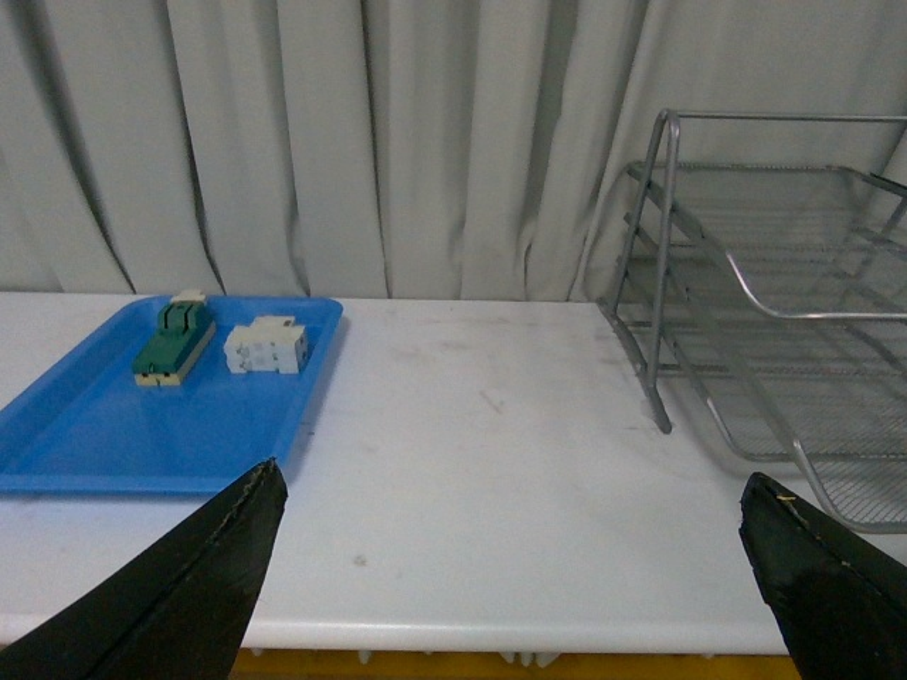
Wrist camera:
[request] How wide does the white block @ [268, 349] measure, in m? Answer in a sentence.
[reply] To fit around the white block @ [268, 349], the fingers should spread 0.086 m.
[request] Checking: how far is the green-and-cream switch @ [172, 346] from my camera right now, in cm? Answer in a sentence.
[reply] The distance between the lens and the green-and-cream switch @ [172, 346] is 59.1 cm.
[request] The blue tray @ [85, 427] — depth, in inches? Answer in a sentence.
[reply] Along the camera's viewing axis, the blue tray @ [85, 427] is 20.4 in out.
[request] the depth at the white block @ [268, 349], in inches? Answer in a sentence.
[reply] The camera sees the white block @ [268, 349] at a depth of 22.9 in.
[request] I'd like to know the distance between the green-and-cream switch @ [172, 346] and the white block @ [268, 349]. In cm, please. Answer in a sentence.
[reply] In the real scene, the green-and-cream switch @ [172, 346] and the white block @ [268, 349] are separated by 10.6 cm, point to point.
